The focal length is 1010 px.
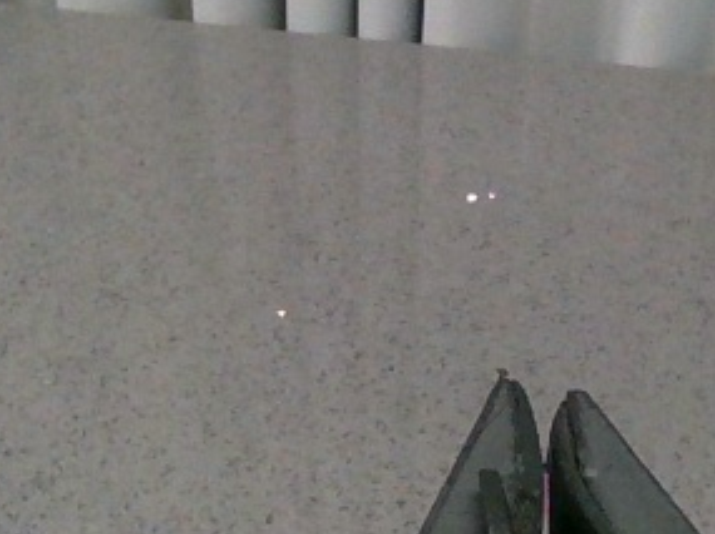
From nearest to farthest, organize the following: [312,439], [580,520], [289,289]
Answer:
[580,520]
[312,439]
[289,289]

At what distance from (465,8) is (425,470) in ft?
1.328

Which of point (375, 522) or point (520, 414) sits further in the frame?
point (375, 522)

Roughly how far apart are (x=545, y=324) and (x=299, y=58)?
0.320m

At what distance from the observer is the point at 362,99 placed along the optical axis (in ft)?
2.109

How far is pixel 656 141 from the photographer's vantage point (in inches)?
23.57

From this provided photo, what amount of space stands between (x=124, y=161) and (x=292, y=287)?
0.519 ft

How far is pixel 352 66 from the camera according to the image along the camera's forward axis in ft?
2.255

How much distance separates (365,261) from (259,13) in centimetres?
30.9

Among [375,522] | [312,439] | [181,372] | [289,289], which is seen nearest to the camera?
[375,522]

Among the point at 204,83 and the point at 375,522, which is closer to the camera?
the point at 375,522

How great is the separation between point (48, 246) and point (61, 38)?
10.62 inches

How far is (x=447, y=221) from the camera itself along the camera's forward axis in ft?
1.723

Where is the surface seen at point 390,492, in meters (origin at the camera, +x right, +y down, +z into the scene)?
(0.013, 0.083, 0.377)

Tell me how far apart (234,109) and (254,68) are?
0.204ft

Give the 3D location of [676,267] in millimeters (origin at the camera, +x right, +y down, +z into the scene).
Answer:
(159, 0, 490)

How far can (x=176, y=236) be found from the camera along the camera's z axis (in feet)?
1.695

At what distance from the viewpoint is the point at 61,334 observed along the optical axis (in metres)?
0.455

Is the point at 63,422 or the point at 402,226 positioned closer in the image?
the point at 63,422

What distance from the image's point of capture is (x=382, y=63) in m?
0.688

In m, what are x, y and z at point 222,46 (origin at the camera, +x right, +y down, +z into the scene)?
(-0.096, -0.158, 0.716)

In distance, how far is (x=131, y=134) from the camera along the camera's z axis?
0.605 meters

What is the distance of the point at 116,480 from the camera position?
385 millimetres
